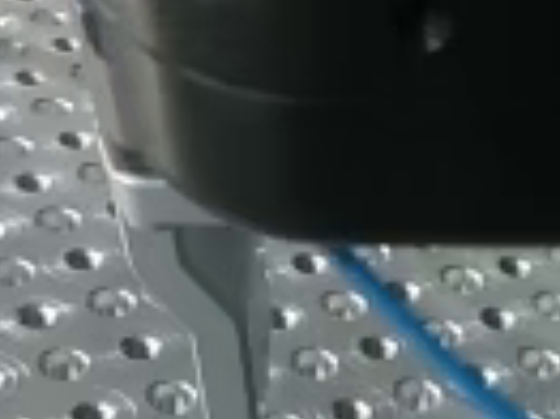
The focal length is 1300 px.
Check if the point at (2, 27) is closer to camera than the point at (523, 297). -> No
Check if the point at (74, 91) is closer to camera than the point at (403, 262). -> No
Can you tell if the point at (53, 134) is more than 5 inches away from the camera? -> Yes
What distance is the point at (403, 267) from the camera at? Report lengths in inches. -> 10.5
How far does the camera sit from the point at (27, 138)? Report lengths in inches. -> 11.4
